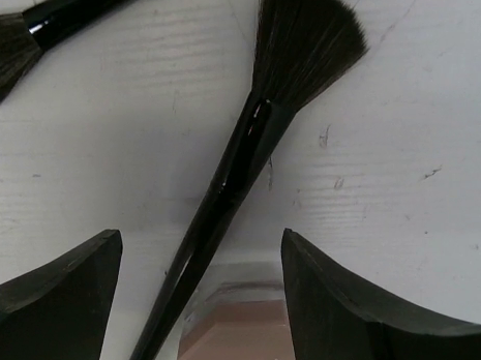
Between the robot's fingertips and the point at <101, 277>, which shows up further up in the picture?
the robot's fingertips
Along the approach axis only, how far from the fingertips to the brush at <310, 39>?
1.9 inches
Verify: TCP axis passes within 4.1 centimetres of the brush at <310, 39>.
nope
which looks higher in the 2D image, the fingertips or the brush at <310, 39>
the brush at <310, 39>
